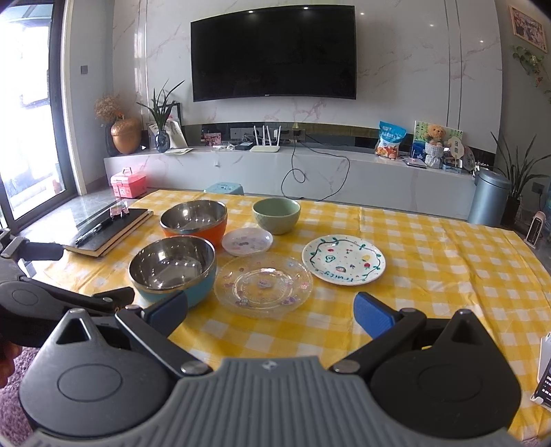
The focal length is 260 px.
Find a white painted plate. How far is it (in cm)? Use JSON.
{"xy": [343, 259], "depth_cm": 42.9}
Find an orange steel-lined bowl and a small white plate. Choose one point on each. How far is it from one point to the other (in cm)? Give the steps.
Orange steel-lined bowl: pixel (194, 218), depth ≈ 48.3 cm
Small white plate: pixel (247, 241), depth ≈ 49.0 cm
Difference across the image ≈ 11.2 cm
Depth difference = 49.0 − 48.3 = 0.7 cm
Straight-line distance = √(difference across the image² + depth difference²) = √(11.2² + 0.7²) = 11.2 cm
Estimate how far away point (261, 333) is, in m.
0.30
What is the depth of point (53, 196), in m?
1.82
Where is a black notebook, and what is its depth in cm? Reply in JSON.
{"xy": [110, 230], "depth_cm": 49.8}
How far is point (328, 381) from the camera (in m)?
0.05
